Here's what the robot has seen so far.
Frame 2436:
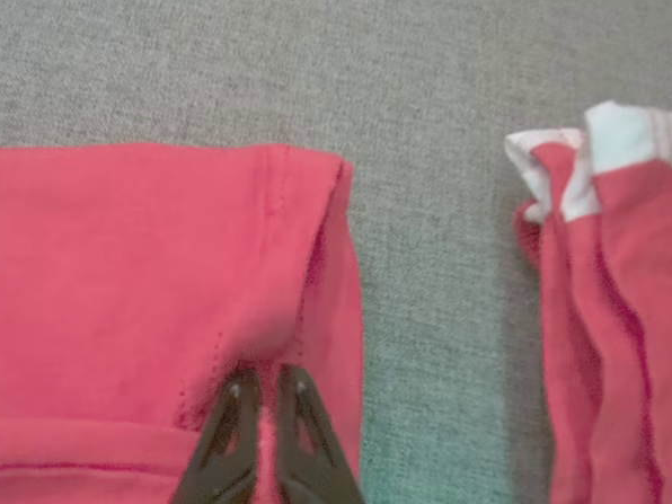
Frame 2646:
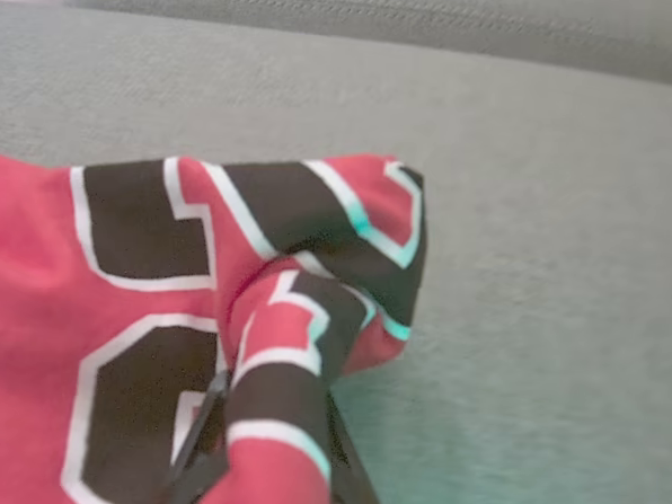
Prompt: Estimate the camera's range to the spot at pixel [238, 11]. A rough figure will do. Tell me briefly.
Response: Maybe 16 in.

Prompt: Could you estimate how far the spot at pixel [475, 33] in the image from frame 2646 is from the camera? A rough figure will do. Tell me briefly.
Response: 17 in from the camera.

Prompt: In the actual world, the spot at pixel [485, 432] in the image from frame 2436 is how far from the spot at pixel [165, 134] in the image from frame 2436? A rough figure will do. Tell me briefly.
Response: That's roughly 4 in.

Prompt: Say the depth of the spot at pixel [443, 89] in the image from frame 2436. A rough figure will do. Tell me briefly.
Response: Roughly 7 in.

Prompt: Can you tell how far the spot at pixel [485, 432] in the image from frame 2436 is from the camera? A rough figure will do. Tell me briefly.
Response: Around 5 in.

